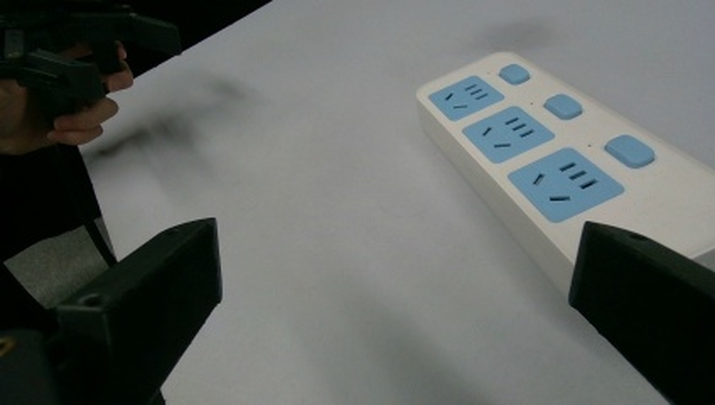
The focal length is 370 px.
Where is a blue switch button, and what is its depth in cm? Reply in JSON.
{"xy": [626, 147], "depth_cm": 15.6}
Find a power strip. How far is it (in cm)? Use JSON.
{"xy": [564, 166], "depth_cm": 16.2}
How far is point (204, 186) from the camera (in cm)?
29.0
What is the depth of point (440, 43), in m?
0.321
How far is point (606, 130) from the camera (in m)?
0.169
